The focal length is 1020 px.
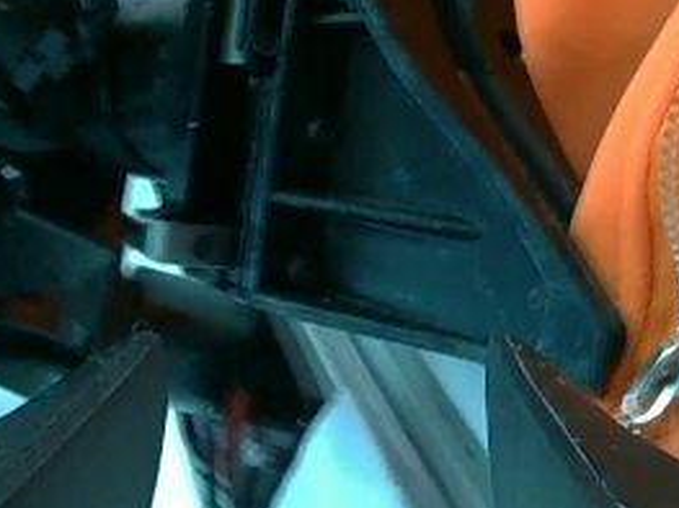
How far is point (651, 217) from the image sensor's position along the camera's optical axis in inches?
6.61

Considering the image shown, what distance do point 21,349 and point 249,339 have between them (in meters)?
0.105

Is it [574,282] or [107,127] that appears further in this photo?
[107,127]

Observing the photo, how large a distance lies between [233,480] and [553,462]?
375 mm

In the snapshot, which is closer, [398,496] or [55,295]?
[398,496]

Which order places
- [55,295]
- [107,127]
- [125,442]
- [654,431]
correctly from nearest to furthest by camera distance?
[125,442] → [654,431] → [107,127] → [55,295]

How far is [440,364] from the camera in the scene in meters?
0.352

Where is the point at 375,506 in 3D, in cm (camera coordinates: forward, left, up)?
(35.3, -1.3, -8.7)

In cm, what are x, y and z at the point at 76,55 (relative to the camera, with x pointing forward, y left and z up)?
(27.2, 7.1, 5.3)

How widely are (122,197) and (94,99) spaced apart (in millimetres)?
60

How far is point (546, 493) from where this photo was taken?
102 mm

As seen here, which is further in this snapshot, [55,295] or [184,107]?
[55,295]

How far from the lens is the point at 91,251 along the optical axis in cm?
33.5

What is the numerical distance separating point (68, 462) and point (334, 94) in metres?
0.130

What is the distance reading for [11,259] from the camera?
34.4 centimetres

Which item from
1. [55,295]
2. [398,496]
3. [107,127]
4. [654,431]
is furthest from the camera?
[55,295]

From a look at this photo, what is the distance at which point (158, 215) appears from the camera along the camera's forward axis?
0.731 ft

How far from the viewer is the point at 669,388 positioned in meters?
0.166

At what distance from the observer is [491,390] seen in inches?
5.69

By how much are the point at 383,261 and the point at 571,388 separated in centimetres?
8.7

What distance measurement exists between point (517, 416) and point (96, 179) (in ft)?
0.762

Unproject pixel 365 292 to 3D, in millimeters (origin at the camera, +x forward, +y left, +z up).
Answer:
(208, -5, -8)

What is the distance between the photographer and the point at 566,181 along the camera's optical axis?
195 millimetres
